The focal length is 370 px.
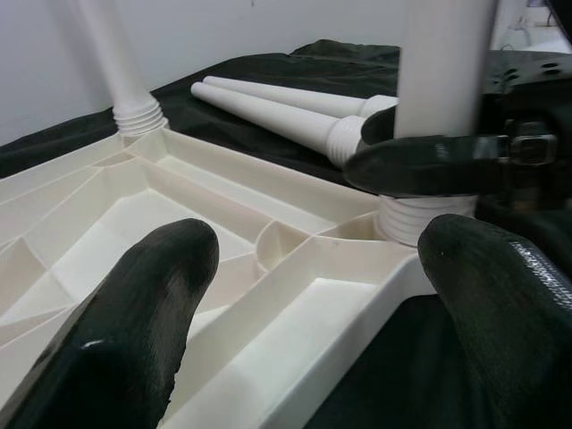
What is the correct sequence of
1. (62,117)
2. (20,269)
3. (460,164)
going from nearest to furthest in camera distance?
(460,164), (20,269), (62,117)

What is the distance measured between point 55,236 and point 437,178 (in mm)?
264

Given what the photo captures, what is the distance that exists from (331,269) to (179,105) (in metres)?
0.39

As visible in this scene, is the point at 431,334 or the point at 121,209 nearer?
the point at 431,334

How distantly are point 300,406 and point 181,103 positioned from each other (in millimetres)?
454

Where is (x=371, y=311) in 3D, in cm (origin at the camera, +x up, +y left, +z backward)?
(-4.5, -3.7, -16.7)

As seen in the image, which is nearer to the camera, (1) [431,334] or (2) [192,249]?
(2) [192,249]

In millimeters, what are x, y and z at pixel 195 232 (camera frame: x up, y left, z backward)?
(-5, 24, -91)

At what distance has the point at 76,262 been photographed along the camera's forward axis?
0.25 metres

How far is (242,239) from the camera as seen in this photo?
248 millimetres

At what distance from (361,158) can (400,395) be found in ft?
0.35

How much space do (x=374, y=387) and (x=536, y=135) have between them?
0.12 metres

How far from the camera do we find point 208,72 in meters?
0.63

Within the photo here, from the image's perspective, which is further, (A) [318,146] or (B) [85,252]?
(A) [318,146]

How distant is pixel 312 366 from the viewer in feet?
0.47

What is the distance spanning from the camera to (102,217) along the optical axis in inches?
11.88

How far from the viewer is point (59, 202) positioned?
0.30 meters

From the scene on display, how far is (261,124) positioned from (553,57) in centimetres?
28.4

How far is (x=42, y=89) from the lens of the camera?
48.3 cm

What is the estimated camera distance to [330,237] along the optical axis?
201 millimetres

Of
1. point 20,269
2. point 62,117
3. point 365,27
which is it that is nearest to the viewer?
point 20,269

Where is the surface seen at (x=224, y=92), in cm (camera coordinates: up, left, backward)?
(15.4, 8.3, -46.7)

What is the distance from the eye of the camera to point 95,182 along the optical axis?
0.31m
